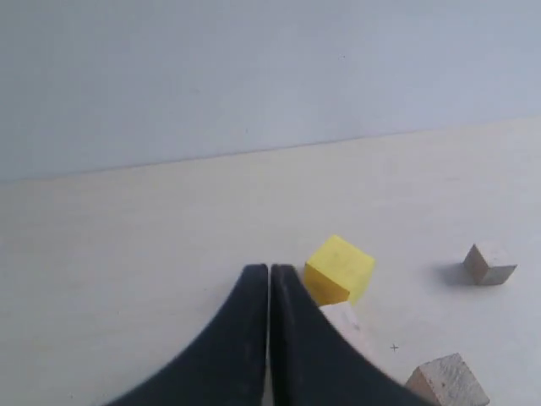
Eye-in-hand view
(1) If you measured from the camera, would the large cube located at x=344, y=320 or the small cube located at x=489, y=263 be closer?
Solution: large cube
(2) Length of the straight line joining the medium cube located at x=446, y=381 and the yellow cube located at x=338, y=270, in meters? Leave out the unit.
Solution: 0.146
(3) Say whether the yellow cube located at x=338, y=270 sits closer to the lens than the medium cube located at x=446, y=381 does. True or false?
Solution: false
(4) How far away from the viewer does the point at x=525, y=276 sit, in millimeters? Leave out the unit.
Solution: 561
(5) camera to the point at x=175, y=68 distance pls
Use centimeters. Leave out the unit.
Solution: 59.0
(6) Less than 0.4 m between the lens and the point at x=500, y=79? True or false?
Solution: false
